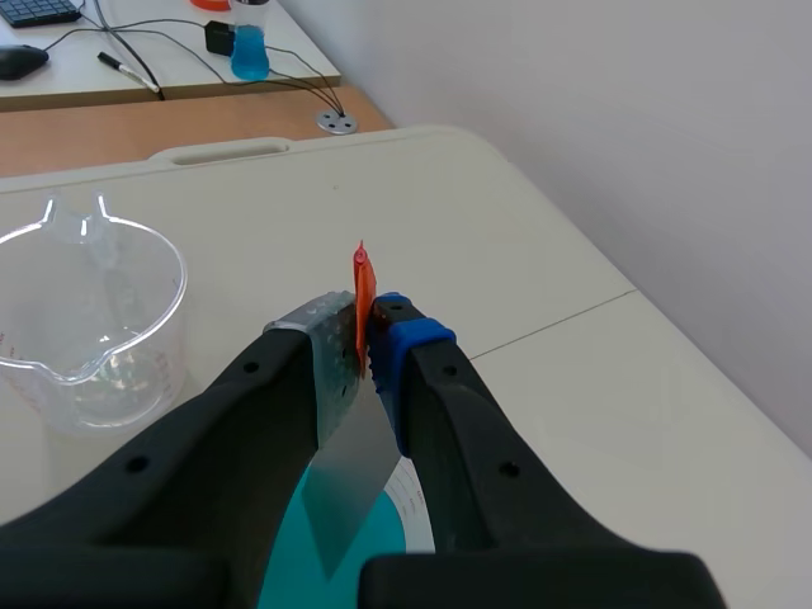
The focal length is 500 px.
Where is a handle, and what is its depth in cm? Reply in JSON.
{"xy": [258, 146], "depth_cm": 46.5}
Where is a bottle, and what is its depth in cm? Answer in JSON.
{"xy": [249, 56], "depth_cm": 89.5}
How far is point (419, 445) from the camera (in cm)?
9.5
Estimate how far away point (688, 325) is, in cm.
55.1
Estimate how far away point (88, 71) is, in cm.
81.3
